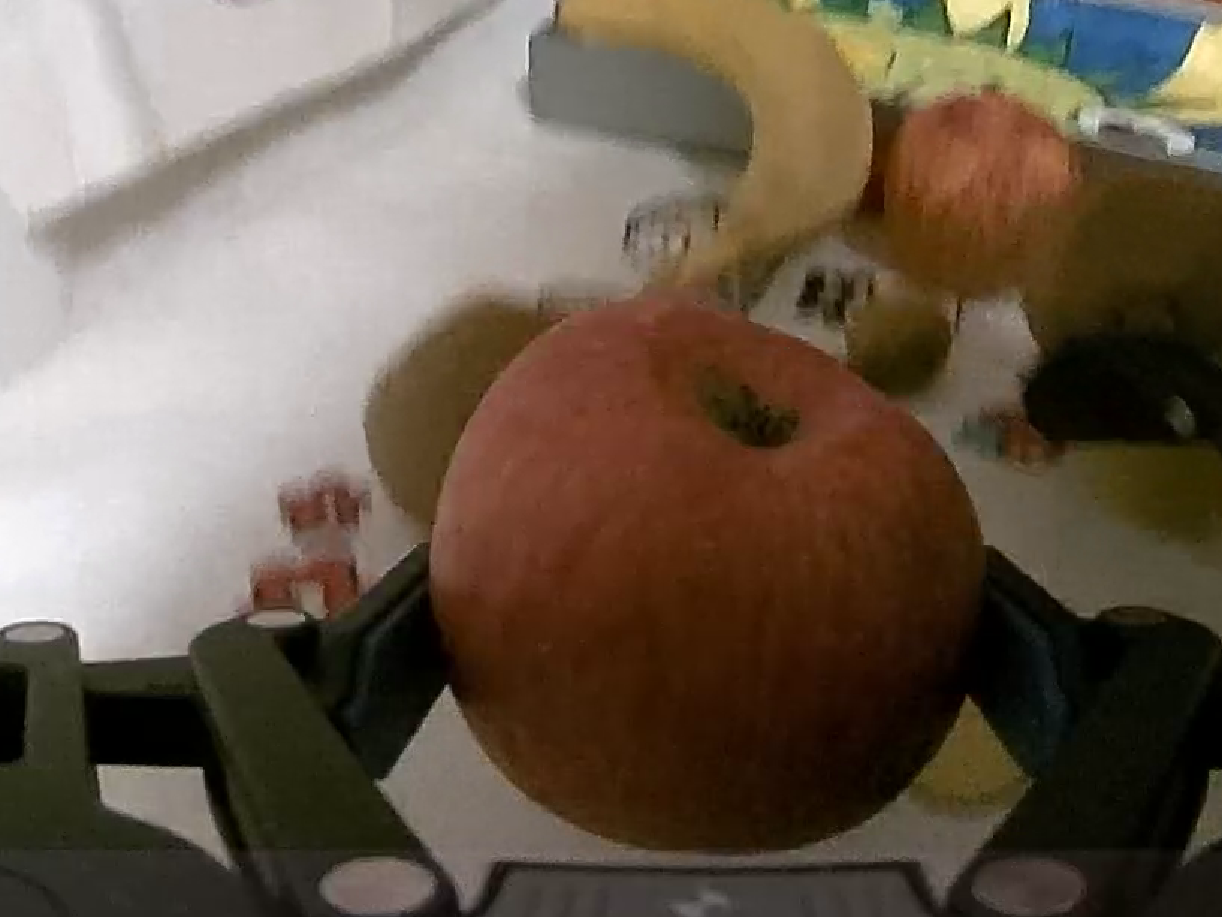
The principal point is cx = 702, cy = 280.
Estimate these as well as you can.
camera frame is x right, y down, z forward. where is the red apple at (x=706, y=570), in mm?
[0, 27, 105]
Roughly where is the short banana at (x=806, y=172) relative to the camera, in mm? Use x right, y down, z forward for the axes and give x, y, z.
[31, -36, 323]
